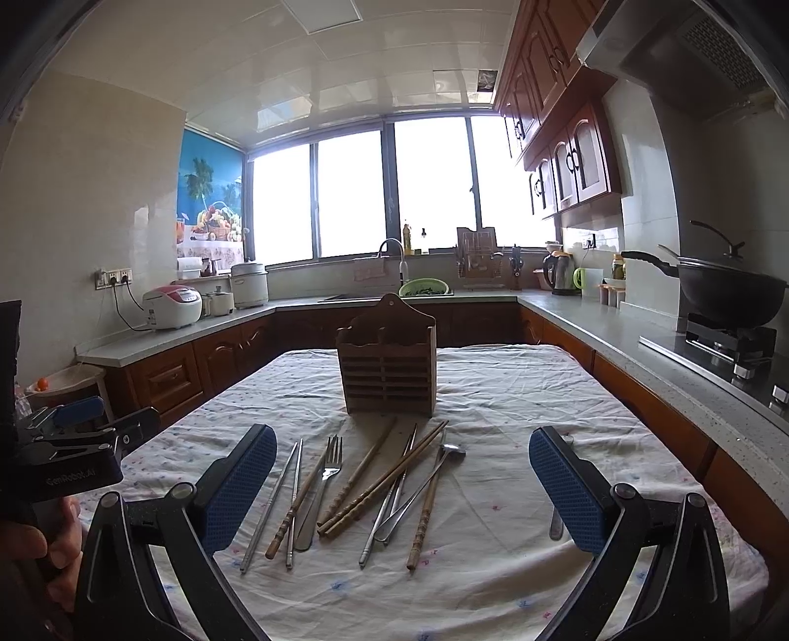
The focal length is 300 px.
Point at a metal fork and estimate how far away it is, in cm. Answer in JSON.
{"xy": [333, 464], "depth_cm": 34.6}
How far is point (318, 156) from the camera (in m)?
2.251
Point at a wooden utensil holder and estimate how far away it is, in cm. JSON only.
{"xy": [387, 348], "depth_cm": 44.6}
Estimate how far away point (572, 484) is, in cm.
7.3
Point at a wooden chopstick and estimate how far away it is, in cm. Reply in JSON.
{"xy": [343, 517], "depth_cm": 24.9}
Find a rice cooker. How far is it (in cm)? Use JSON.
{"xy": [171, 305], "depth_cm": 113.9}
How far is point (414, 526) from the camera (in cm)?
24.2
